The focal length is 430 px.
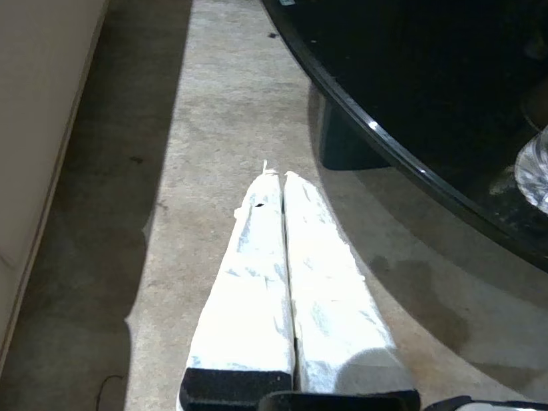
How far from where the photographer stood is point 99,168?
0.77m

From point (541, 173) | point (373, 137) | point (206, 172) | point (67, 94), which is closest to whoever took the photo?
point (541, 173)

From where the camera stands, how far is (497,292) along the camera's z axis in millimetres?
755

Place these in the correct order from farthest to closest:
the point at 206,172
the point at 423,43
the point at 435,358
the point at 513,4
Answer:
the point at 206,172 → the point at 435,358 → the point at 513,4 → the point at 423,43

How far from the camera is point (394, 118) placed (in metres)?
0.34

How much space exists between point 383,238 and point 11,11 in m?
0.64

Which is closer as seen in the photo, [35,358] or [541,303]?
[35,358]

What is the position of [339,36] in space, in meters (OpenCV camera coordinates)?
(0.055, -0.145, 0.377)

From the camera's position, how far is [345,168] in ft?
2.69

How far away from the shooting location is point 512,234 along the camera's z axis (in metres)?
0.31

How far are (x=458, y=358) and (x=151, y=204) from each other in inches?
22.19

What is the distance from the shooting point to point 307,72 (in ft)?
1.22

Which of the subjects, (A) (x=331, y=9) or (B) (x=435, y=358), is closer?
(A) (x=331, y=9)

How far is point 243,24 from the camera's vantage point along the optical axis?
97.1cm

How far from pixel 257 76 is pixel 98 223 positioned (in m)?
0.44

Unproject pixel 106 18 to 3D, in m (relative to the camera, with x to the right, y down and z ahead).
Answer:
(-0.374, -0.414, 0.932)

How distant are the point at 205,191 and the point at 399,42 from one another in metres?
0.47

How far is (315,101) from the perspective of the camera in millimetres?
893

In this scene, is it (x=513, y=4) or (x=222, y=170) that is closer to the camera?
(x=513, y=4)

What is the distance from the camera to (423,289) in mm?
743

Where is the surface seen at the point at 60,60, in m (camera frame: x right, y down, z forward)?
(-0.289, -0.195, 0.560)

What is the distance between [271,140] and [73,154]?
373 millimetres

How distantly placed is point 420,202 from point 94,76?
2.254ft
